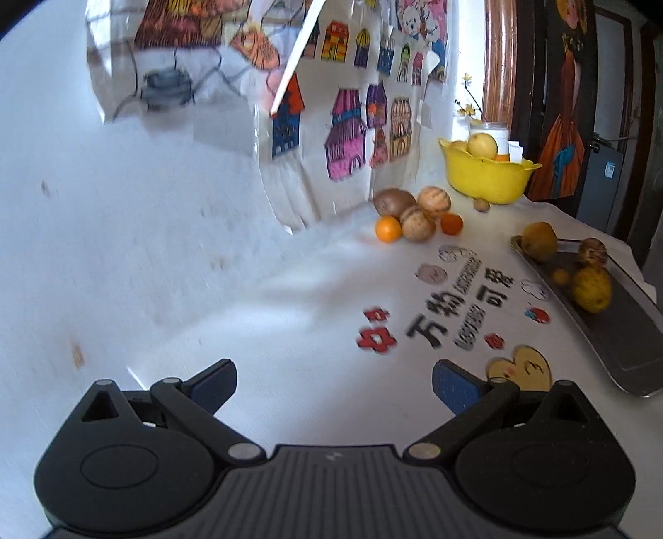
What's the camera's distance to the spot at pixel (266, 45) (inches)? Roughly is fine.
Approximately 8 in.
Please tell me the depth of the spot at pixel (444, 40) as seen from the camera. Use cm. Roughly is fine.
I'd say 44 cm.
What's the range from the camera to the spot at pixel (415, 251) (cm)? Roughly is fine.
Maybe 37 cm.
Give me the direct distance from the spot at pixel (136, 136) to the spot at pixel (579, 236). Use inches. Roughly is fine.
Around 27 in.
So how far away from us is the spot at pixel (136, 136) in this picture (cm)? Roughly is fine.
Depth: 15 cm.
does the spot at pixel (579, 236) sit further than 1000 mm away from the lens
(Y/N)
N
